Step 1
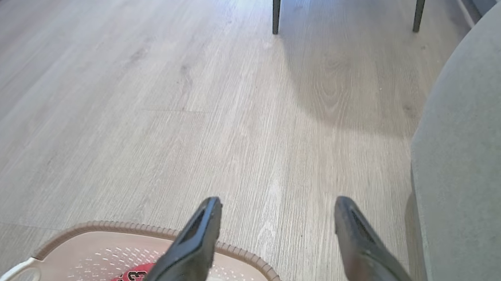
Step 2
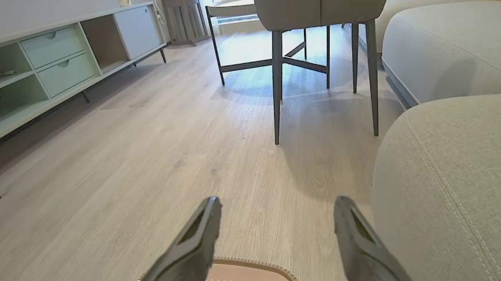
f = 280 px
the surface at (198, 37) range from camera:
3.452 m.
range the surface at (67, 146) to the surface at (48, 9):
1.092 m.
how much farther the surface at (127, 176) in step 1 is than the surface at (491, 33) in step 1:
0.334 m.
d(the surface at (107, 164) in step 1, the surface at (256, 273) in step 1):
0.451 m.
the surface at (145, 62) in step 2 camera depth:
3.010 m.
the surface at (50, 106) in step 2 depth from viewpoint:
1.593 m.
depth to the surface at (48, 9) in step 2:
1.996 m.
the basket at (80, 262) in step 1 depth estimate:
0.351 m.
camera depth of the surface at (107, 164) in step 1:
0.615 m.
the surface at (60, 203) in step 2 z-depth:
1.067 m.
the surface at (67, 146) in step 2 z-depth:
1.523 m.
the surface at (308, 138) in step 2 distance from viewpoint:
1.152 m.
